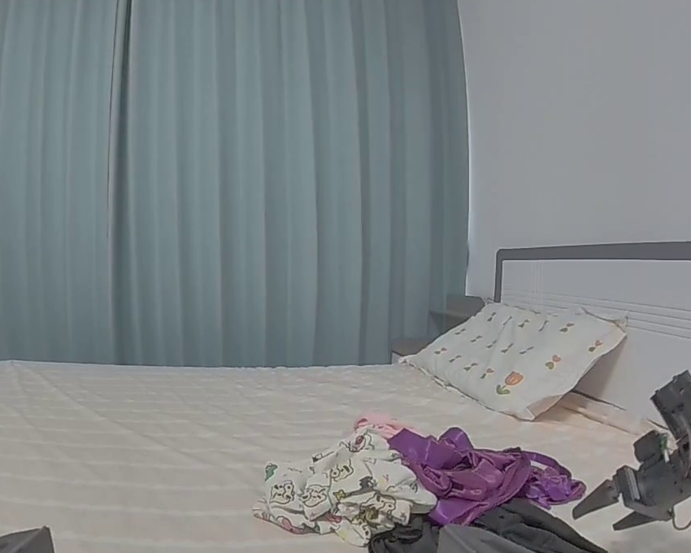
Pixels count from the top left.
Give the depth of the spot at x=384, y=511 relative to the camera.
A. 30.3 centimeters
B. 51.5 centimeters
B.
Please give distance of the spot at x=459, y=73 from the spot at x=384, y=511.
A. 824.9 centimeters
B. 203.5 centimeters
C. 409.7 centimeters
B.
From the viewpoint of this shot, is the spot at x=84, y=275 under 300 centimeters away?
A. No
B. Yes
B.
